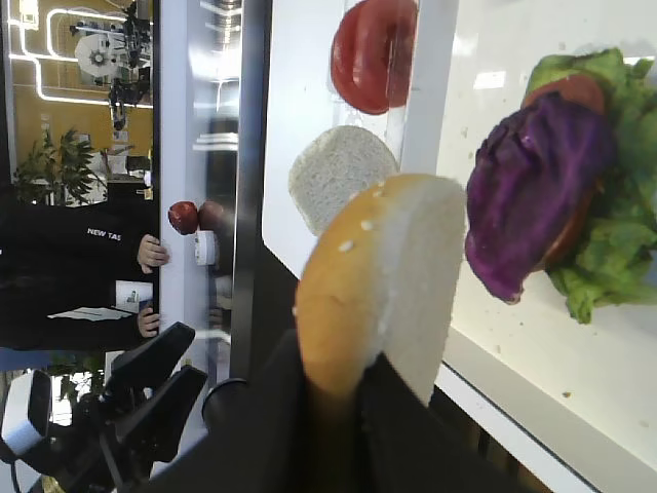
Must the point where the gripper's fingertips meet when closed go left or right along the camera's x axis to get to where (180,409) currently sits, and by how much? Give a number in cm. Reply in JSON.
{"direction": "left", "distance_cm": 12.1}

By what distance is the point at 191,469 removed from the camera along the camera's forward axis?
2.60 inches

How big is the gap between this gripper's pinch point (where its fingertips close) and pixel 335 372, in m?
0.033

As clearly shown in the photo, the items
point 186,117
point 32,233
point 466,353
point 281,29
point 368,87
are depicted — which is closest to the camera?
point 466,353

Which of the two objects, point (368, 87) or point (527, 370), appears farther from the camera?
point (368, 87)

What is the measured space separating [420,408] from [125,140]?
5837 millimetres

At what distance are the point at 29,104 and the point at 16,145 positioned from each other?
46.0 centimetres

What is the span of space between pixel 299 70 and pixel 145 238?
45.40 inches

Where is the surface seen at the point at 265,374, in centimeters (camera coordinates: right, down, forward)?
(-1.2, 2.7, 9.4)

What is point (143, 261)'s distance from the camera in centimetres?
161.9

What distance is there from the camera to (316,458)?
9.1 centimetres

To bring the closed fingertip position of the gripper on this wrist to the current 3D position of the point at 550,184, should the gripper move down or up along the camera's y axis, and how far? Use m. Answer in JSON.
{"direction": "up", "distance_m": 0.051}

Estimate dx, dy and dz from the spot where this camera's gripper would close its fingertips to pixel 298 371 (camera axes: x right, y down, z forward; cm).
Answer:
(-0.6, -0.6, -2.4)

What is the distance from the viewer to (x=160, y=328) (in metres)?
1.663

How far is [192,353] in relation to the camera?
5.407 ft

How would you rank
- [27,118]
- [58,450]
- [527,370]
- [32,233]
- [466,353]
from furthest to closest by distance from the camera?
[27,118], [32,233], [58,450], [466,353], [527,370]

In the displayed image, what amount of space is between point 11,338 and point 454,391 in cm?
176.2

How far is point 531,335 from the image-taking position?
273 mm

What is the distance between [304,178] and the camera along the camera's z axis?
14.72 inches

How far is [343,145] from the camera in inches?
14.71

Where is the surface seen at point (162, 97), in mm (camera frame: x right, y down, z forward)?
(-497, -395, 1486)

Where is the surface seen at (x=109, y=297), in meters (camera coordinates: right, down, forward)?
(-0.731, 0.218, 1.662)

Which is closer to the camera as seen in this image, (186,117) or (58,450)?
(58,450)

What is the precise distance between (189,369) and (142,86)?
5480 millimetres

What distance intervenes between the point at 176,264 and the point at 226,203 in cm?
65.4

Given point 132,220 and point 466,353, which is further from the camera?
point 132,220

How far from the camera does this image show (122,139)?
5.391m
